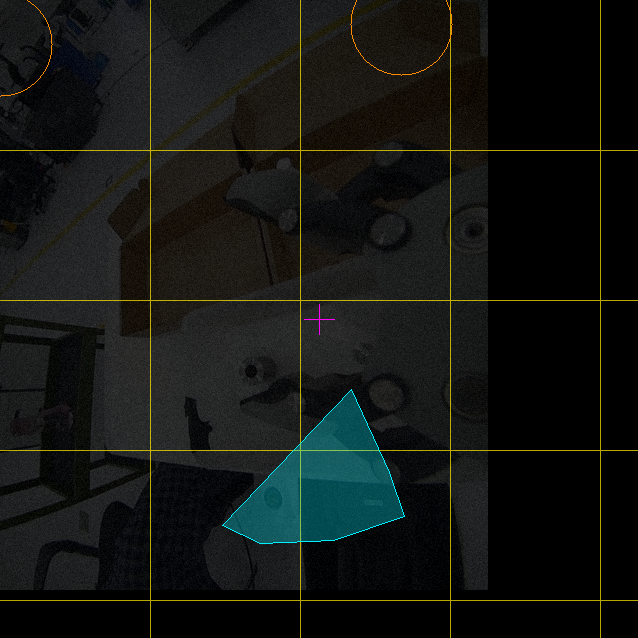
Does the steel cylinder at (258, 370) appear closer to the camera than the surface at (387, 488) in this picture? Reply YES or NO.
YES
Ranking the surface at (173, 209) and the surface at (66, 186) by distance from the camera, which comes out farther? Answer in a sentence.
I'd go with the surface at (66, 186).
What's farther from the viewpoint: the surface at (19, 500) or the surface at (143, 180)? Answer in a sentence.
I'd go with the surface at (19, 500).
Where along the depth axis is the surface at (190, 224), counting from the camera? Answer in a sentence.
Its depth is about 456 millimeters.
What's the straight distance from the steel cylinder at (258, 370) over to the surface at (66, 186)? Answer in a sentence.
The distance is about 3461 millimeters.
